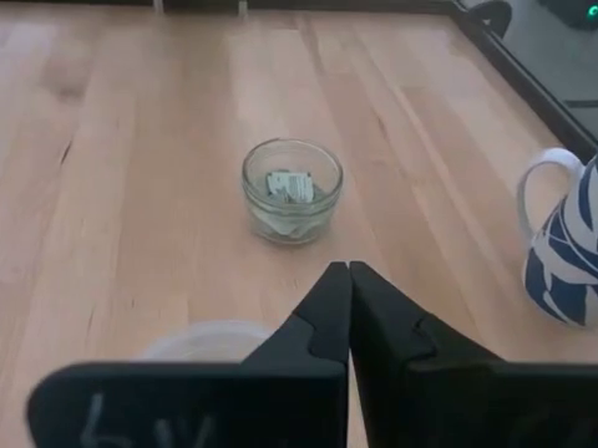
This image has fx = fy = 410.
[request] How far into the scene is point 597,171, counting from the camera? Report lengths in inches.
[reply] Roughly 8.8 inches
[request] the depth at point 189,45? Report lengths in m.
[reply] Roughly 0.481 metres
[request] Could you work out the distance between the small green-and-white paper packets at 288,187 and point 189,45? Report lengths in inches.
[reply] Roughly 11.4 inches
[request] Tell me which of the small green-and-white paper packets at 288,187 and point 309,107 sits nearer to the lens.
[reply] The small green-and-white paper packets at 288,187
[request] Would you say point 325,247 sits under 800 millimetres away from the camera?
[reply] Yep
